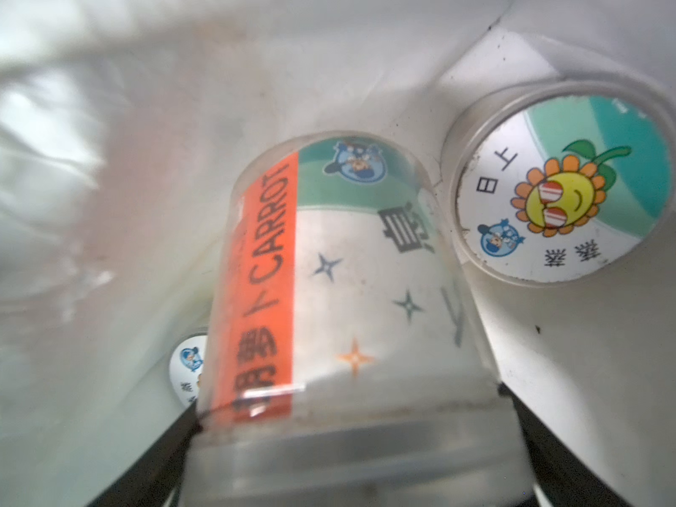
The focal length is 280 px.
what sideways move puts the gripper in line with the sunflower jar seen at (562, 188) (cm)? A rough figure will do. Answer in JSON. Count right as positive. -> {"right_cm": 8}
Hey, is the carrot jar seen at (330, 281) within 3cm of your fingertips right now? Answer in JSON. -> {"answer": false}
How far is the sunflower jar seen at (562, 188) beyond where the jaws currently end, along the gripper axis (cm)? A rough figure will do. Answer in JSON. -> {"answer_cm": 5}
